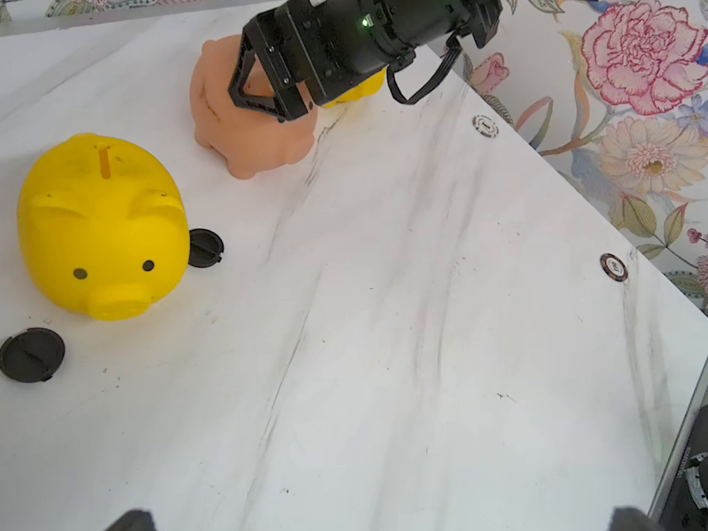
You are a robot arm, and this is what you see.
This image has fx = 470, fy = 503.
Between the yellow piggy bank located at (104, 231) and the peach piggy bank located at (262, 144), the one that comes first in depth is the yellow piggy bank.
